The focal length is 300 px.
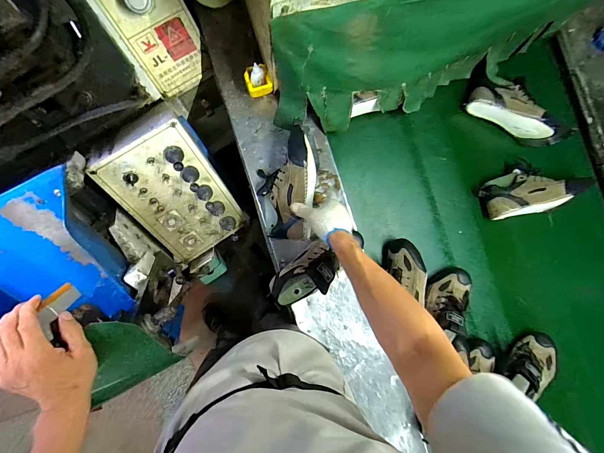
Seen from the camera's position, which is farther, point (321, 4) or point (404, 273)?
point (404, 273)

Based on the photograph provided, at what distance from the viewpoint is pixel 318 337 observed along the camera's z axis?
769 mm

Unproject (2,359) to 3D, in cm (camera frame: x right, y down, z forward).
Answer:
(-37.9, 16.8, 37.4)

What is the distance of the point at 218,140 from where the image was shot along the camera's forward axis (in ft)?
4.273

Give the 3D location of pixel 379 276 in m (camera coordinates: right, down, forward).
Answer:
(0.130, 0.084, 0.497)

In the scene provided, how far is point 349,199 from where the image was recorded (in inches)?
33.52

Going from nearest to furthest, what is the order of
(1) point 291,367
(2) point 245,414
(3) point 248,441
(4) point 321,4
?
1. (3) point 248,441
2. (2) point 245,414
3. (1) point 291,367
4. (4) point 321,4

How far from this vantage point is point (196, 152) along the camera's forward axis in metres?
0.711

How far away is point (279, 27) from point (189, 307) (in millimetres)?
1213

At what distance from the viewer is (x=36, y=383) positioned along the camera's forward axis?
37.5cm

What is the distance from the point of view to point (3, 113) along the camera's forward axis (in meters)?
0.459

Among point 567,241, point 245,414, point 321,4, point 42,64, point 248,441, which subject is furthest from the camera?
point 567,241

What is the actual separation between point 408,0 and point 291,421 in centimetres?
71.1

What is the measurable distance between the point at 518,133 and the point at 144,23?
1.067 meters

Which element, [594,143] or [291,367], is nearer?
[291,367]

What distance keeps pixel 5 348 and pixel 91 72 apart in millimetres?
601

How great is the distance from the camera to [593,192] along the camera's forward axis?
949 mm

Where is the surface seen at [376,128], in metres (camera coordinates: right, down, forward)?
(0.204, -0.269, 0.813)

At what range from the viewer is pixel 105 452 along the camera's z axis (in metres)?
1.342

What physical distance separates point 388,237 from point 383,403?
1.437 feet

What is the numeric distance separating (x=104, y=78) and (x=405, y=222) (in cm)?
85.3

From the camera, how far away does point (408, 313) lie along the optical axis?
0.433m
